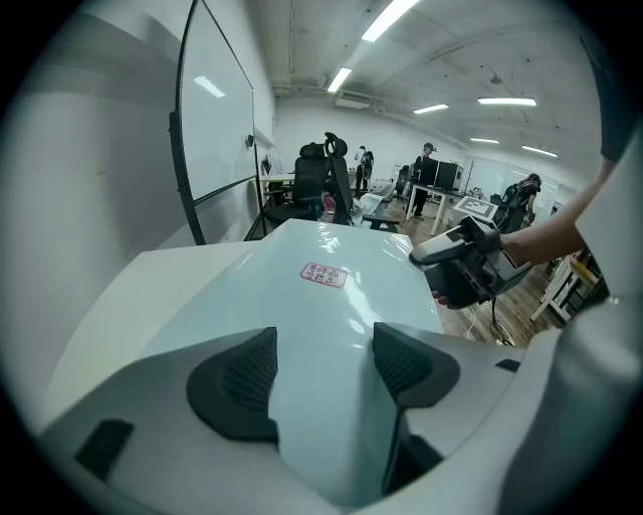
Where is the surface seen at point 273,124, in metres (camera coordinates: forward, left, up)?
(3.023, 1.232, 3.326)

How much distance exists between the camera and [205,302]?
112 mm

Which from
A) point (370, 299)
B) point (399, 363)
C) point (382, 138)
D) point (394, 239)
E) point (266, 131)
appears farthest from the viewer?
point (382, 138)

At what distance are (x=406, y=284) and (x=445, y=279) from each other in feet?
0.456

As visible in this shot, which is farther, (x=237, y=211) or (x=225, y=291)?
(x=237, y=211)

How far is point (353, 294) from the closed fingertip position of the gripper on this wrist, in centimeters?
3.0

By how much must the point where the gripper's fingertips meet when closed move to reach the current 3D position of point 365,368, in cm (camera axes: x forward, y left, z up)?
(-2.6, -2.0, -2.0)

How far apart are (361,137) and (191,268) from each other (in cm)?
517.2

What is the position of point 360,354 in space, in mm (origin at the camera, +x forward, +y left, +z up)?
(92, -26, -68)

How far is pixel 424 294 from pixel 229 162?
104.3cm

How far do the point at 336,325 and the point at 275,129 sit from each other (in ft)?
15.967

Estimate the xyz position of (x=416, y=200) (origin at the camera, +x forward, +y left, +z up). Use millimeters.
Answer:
(2701, -1909, 1121)

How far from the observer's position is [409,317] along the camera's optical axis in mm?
108

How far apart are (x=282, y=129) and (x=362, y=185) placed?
2.679 metres

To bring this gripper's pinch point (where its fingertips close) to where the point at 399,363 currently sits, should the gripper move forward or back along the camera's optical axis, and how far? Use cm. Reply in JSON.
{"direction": "back", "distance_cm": 4.7}

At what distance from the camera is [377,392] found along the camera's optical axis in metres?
0.070

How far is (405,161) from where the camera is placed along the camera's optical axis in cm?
418.2

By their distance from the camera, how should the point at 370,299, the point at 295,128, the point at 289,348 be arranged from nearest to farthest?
the point at 289,348, the point at 370,299, the point at 295,128

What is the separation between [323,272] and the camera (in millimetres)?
138

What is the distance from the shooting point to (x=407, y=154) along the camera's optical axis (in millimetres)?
4074

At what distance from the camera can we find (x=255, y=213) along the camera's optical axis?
2.317 metres

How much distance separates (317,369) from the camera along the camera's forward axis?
83 mm

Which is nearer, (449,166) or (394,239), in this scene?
(394,239)

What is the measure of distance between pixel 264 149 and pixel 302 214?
242.6 cm

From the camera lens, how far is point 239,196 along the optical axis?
5.287 ft

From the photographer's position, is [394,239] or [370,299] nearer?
[370,299]

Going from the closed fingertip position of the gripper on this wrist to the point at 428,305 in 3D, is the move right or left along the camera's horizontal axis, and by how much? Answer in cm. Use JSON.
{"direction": "right", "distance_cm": 8.5}
